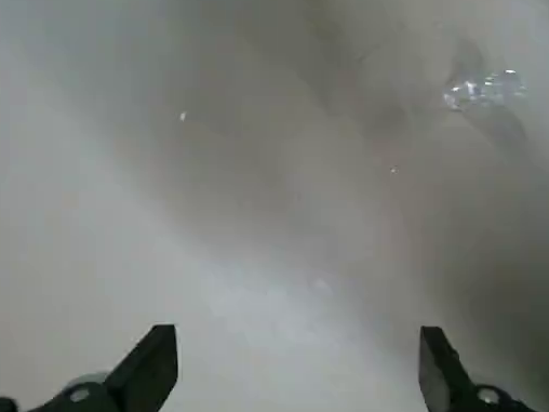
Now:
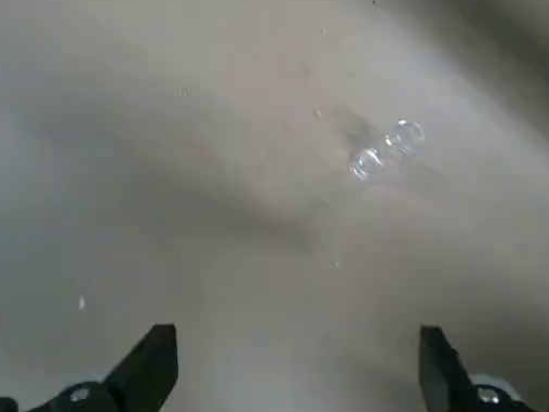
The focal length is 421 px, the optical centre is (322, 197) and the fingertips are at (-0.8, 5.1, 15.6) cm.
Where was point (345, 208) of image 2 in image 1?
[423, 126]
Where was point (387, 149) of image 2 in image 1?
[485, 89]
